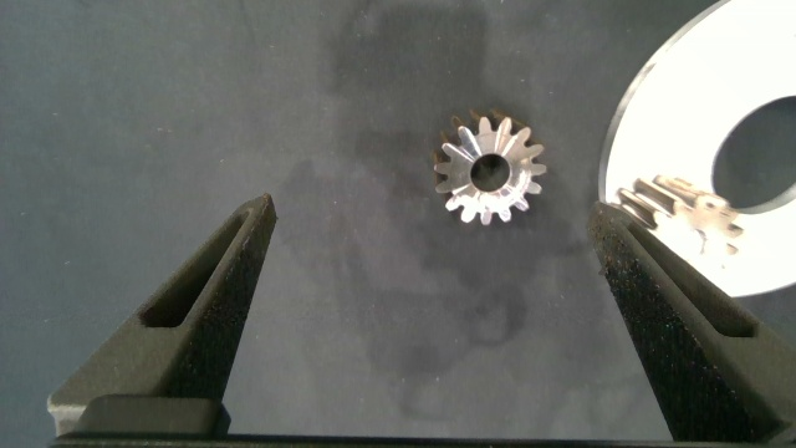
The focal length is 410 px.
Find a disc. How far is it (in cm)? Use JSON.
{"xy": [647, 137], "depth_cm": 16.4}
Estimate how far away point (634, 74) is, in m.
0.161
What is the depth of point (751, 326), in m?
0.079
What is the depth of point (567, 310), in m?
0.207
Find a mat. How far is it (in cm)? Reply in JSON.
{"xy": [185, 100], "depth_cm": 16.4}
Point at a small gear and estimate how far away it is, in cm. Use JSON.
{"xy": [490, 171], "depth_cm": 15.7}
